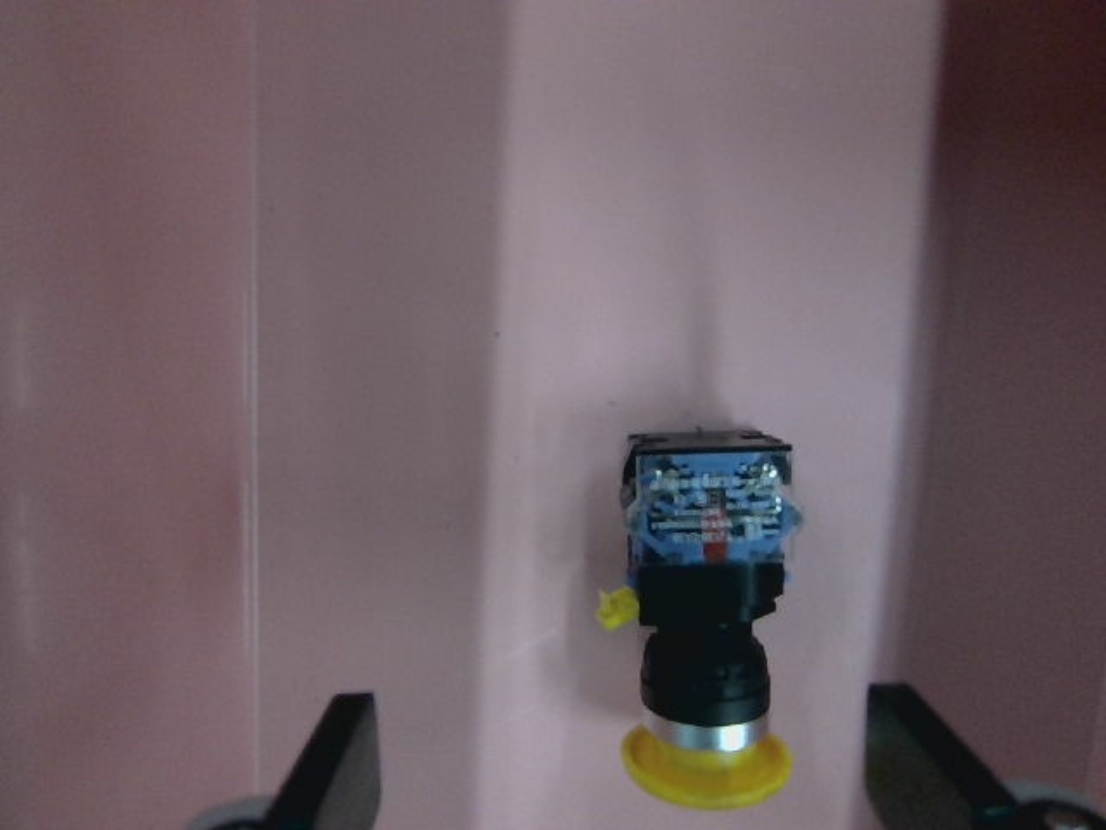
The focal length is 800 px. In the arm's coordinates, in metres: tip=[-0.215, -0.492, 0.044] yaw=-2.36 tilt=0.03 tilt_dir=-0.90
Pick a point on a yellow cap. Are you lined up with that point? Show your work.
Yellow cap: at (700, 778)
Going straight down, the gripper lands at: (605, 634)
Offset right in the image ≈ 0.018 m
Offset up in the image ≈ -0.021 m
Image right, in the arm's axes = (cos(yaw), sin(yaw)) = (cos(-2.36), sin(-2.36)) = (-0.710, -0.704)
Image up, in the arm's axes = (-sin(yaw), cos(yaw)) = (0.704, -0.710)
Move = offset right × image right + offset up × image up = 0.018 × (-0.710, -0.704) + (-0.021) × (0.704, -0.710) = (-0.028, 0.002) m
Target = tip + move = (-0.215, -0.492) + (-0.028, 0.002) = (-0.243, -0.490) m
Length of the move = √((-0.028)² + 0.002²) = 0.028 m
Lined up (within 0.02 m)? 0.028 ≥ 0.02, so no
